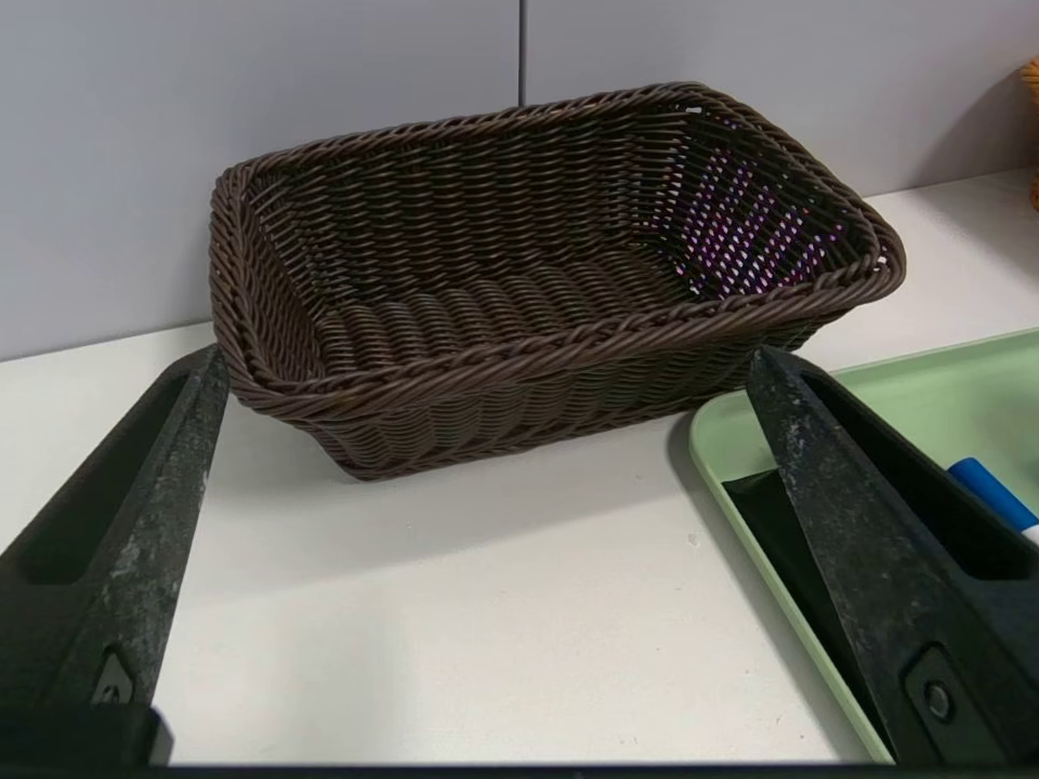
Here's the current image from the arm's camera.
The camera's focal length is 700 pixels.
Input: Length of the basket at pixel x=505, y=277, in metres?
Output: My estimate is 0.295 m.
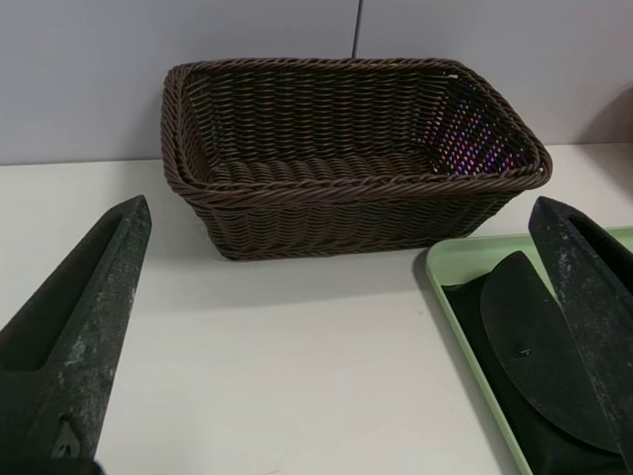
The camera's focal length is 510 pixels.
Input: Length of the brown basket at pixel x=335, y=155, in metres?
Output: My estimate is 0.296 m.
